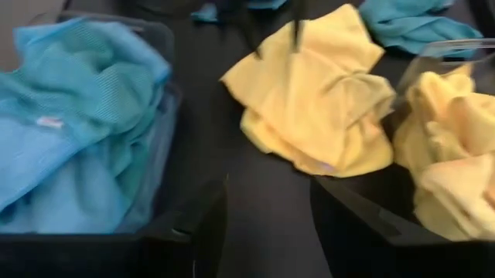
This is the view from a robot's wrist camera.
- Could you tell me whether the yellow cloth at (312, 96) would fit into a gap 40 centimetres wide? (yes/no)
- yes
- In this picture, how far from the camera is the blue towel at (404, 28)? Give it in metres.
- roughly 0.391 metres
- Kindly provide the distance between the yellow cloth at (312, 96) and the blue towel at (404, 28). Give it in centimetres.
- roughly 20.6 centimetres
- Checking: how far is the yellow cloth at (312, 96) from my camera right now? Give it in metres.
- roughly 0.337 metres
